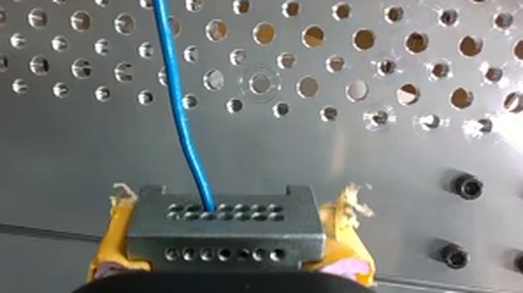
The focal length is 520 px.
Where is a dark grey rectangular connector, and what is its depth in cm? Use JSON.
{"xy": [262, 234], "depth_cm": 11.4}
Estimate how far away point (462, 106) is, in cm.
20.9
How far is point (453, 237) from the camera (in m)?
0.222
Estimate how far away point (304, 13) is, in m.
0.212
